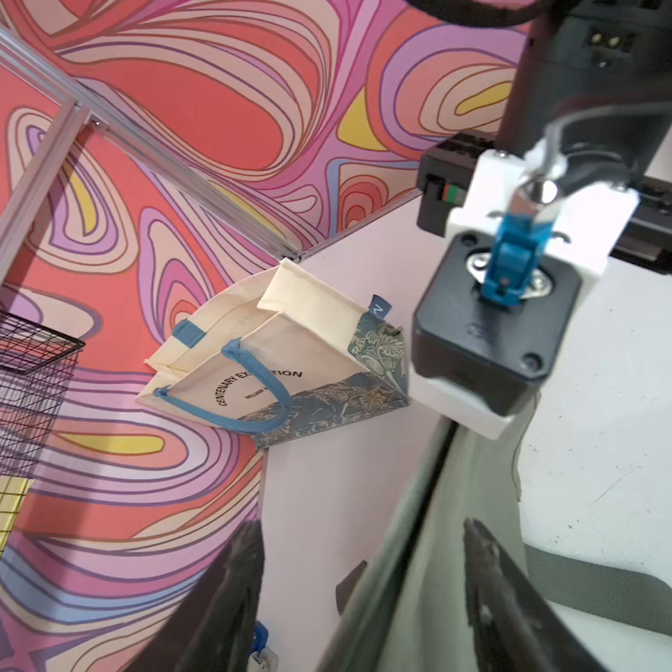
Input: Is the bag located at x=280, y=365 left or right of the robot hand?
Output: left
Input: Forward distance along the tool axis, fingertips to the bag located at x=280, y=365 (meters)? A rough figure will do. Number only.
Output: 0.35
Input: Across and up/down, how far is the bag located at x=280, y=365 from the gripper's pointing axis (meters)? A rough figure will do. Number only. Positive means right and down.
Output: (-0.10, 0.17)
